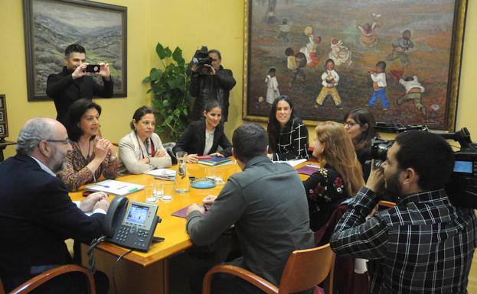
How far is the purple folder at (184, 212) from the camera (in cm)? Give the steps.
Opposite edges: (171, 215), (207, 209)
Actual size: about 19.2 cm
Apparent size = sqrt((207 - 171)^2 + (215 - 209)^2) = 36 px
Focal length: about 430 px
Distance from the camera = focal length * actual size / apparent size = 430 * 19.2 / 36 = 229.3 cm
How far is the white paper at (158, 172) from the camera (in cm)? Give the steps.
Opposite edges: (145, 172), (176, 172)
Actual size: about 22.8 cm
Apparent size = 176 - 145 = 31 px
Distance from the camera = focal length * actual size / apparent size = 430 * 22.8 / 31 = 316.3 cm
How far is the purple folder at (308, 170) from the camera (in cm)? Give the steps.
Opposite edges: (299, 173), (317, 165)
Actual size: about 16.2 cm
Apparent size = sqrt((317 - 299)^2 + (173 - 165)^2) = 20 px
Distance from the camera = focal length * actual size / apparent size = 430 * 16.2 / 20 = 348.3 cm
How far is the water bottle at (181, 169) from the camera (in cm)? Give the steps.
Opposite edges: (182, 151), (182, 192)
Actual size: about 26.5 cm
Apparent size = 192 - 151 = 41 px
Distance from the camera = focal length * actual size / apparent size = 430 * 26.5 / 41 = 277.9 cm
